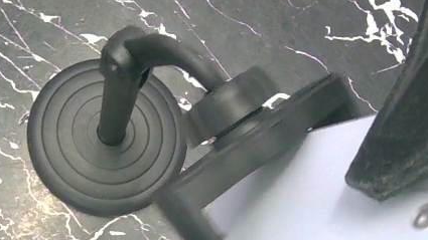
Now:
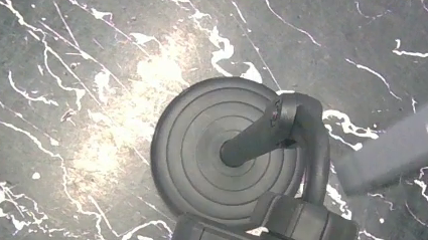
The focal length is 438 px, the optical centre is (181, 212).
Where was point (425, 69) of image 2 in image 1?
[355, 51]
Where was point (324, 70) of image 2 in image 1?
[267, 58]
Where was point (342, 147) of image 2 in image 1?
hidden
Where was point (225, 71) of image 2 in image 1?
hidden
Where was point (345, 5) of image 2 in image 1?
out of view
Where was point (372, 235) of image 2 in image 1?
hidden
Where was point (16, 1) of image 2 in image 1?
out of view
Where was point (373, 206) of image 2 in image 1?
hidden
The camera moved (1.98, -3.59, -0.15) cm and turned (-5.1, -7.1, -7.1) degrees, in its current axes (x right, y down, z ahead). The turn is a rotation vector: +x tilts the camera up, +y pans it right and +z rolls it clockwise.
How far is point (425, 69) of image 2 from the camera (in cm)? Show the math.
Same point in image 1: (355, 51)
Lens distortion: small
Without the rotation = (355, 51) rotated by (5.1, 7.1, 7.1) degrees = (453, 22)
Disparity in y = 22 - 69 = -47 px
Pixels from centre = 22 - 212 = -190 px
Depth = (focal length * move down - pixels from centre * move ahead) / disparity = (438 * (-3.59) - (-190) * (-0.15)) / (-47) = (-1572.42 - 28.5) / (-47) = -1600.92 / (-47) = 34.1 cm
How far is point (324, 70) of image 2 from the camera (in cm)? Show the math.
Same point in image 1: (267, 58)
Lens distortion: small
Without the rotation = (267, 58) rotated by (5.1, 7.1, 7.1) degrees = (352, 22)
Disparity in y = 22 - 70 = -48 px
Pixels from centre = 22 - 212 = -190 px
Depth = (focal length * move down - pixels from centre * move ahead) / disparity = (438 * (-3.59) - (-190) * (-0.15)) / (-48) = (-1572.42 - 28.5) / (-48) = -1600.92 / (-48) = 33.4 cm
